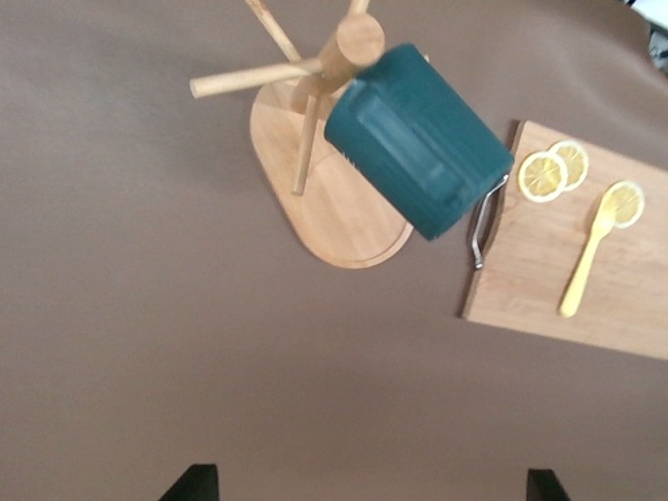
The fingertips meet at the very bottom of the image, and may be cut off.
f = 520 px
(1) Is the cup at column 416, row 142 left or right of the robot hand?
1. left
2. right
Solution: 2
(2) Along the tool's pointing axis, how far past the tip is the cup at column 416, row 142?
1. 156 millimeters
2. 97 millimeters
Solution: 2
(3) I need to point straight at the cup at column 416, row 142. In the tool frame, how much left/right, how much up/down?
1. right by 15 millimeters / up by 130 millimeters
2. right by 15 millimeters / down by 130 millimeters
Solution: 1
